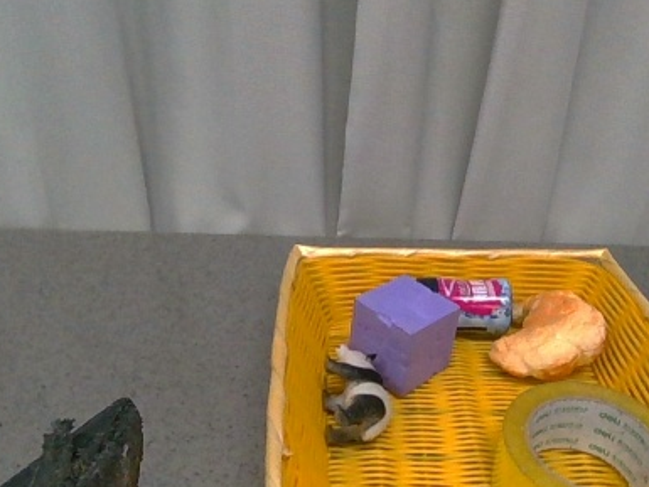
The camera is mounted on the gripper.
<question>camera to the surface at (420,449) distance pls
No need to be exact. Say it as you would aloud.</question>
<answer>Eighteen inches</answer>
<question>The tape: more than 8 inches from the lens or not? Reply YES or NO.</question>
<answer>YES</answer>
